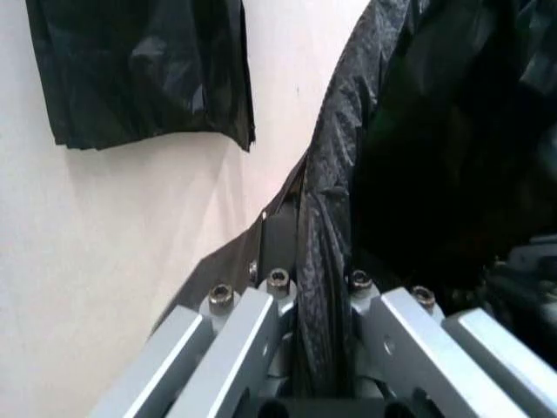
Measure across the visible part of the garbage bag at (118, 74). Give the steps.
True span ≈ 22.6 cm
Edges: (40, 74), (248, 74)
Apparent span = 248 - 40 = 208 px
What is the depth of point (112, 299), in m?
0.41
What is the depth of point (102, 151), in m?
0.37
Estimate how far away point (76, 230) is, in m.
0.37
